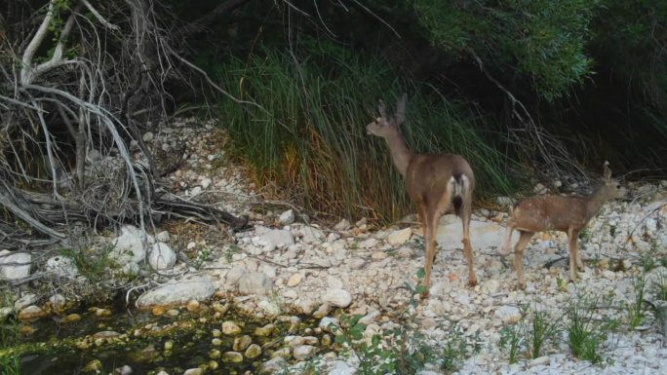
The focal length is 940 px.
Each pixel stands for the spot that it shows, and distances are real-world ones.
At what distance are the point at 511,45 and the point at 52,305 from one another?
3674 mm

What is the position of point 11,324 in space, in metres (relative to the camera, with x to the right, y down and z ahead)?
(-2.07, 0.88, 6.05)

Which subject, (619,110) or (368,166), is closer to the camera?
(368,166)

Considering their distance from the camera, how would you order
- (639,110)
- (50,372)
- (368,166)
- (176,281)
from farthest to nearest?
1. (639,110)
2. (368,166)
3. (176,281)
4. (50,372)

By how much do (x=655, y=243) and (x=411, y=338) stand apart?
2552mm

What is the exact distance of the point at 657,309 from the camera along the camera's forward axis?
513 cm

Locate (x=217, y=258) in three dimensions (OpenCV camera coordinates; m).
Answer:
(-0.87, 0.53, 7.07)

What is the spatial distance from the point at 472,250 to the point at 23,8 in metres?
4.45

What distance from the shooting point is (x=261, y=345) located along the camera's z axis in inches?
223

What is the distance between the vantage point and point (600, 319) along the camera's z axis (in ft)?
17.3

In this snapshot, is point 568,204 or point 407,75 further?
point 407,75

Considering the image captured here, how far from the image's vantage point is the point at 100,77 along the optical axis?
7348mm

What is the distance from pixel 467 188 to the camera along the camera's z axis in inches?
236

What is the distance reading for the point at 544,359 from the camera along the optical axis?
485 centimetres

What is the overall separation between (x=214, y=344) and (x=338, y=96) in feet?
10.2

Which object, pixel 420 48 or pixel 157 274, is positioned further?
pixel 420 48

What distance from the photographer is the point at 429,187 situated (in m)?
6.22

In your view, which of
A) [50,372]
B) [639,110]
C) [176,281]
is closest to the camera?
[50,372]

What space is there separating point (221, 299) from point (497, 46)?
2.87 m

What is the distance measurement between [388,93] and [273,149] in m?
1.17

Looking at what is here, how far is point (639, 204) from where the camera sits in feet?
27.2

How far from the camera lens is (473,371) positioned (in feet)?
16.0

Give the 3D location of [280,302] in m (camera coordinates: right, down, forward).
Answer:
(-0.36, 0.77, 6.33)
